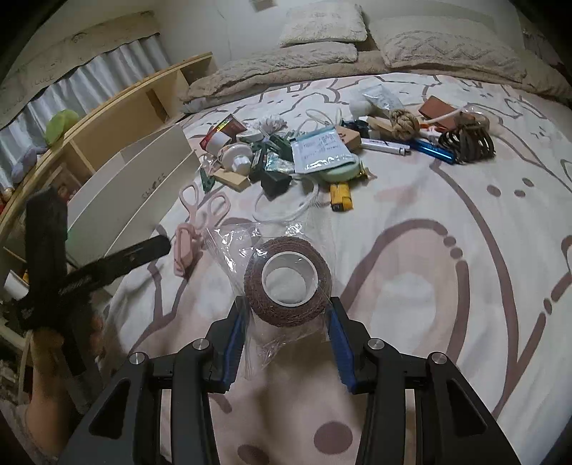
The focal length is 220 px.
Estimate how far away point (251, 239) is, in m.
0.149
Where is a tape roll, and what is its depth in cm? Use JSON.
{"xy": [281, 252], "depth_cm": 11.1}
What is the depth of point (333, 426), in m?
0.097
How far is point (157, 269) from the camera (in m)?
0.244
